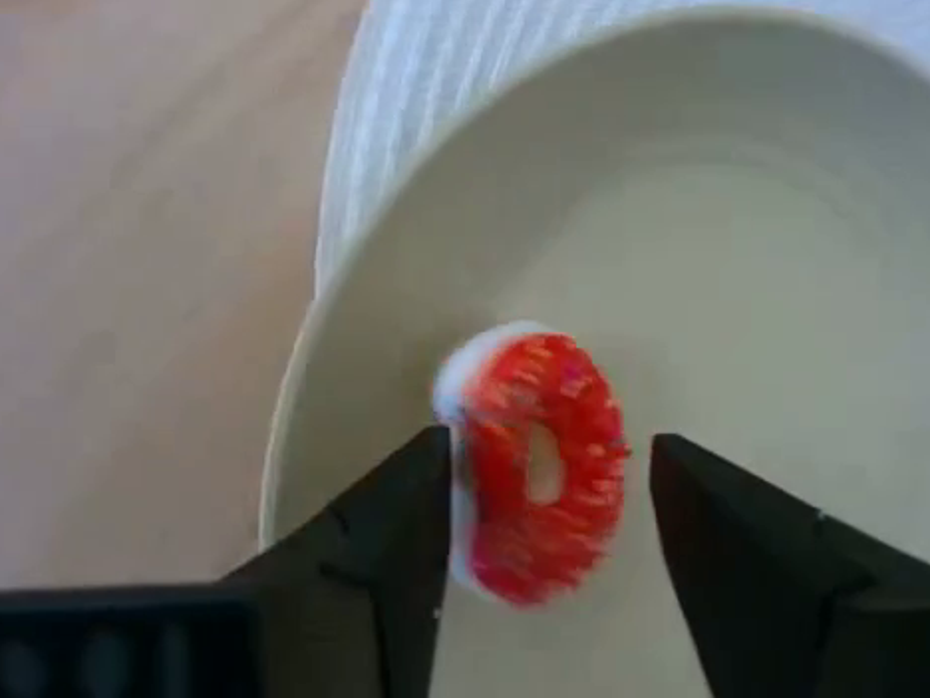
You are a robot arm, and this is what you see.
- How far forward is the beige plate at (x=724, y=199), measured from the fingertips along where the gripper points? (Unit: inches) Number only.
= 2.1
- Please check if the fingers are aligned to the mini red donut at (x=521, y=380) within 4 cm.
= yes
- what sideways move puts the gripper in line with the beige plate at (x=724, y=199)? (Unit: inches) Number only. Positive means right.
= +1.6
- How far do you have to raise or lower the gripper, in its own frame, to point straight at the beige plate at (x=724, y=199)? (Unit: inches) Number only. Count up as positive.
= +1.5
